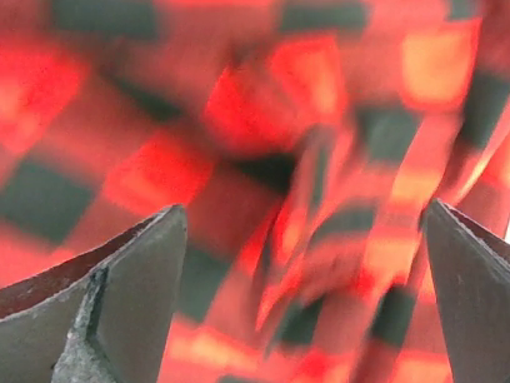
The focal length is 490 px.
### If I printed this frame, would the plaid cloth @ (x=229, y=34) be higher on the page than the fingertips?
yep

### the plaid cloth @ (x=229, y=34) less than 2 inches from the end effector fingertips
nope

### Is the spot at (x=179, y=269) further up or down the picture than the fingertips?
down

